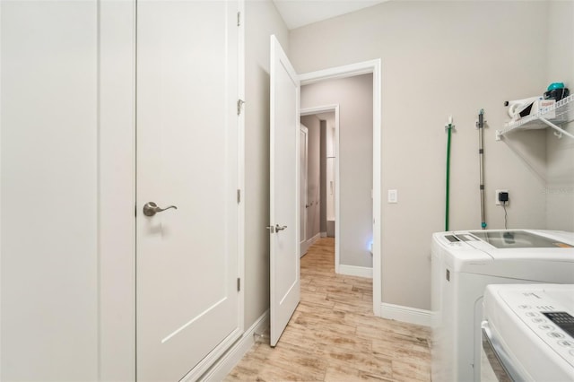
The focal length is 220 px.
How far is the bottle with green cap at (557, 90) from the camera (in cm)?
138.3
